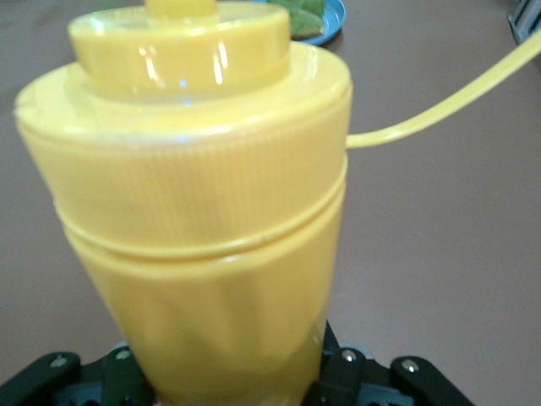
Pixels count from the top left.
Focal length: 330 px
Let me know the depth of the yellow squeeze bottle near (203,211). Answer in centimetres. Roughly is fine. 6 centimetres from the camera.
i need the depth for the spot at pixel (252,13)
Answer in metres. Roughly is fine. Roughly 0.07 metres.
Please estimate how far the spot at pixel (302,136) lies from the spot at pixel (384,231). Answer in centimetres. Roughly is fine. 34 centimetres
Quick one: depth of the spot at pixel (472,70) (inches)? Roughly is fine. About 20 inches from the camera.
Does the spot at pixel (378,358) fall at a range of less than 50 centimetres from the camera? Yes.
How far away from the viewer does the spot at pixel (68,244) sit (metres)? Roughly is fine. Approximately 0.40 metres.
